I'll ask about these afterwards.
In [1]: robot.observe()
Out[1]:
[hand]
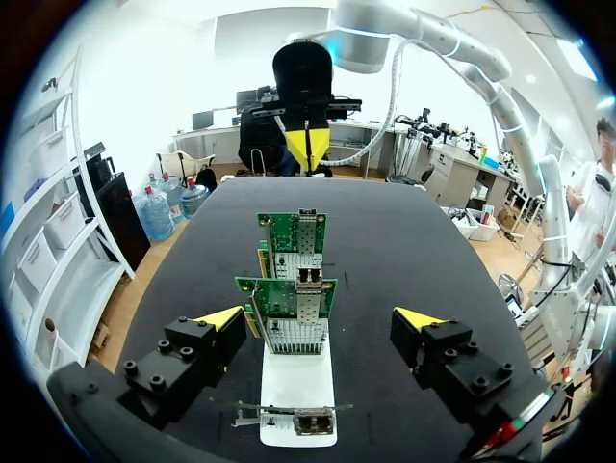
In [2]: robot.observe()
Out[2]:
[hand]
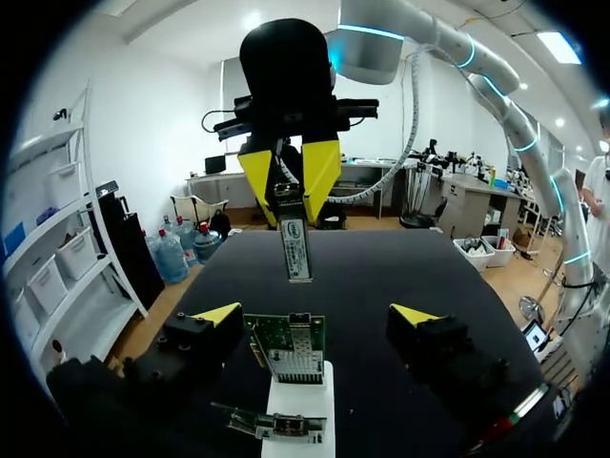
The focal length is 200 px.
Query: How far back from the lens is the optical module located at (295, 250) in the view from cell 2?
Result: 12.3cm or so.
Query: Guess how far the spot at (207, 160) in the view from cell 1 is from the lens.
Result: I'd estimate 177.8cm.
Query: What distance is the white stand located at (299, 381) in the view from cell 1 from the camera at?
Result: It's 18.6cm away.
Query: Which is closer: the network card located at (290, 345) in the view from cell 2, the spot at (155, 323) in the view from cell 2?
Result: The network card located at (290, 345) in the view from cell 2 sits closer.
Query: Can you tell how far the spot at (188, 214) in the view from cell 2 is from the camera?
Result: It's 175.4cm away.
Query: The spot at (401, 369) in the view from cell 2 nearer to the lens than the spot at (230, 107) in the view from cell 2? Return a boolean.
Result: true
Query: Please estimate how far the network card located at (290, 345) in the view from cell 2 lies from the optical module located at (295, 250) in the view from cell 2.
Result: About 9.1cm, straight-line.
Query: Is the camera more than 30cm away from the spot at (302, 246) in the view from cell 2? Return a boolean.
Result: false
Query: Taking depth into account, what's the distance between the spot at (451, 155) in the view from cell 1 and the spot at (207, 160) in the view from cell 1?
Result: I'd say 241.8cm.
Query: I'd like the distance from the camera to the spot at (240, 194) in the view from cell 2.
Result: Roughly 306.6cm from the viewpoint.
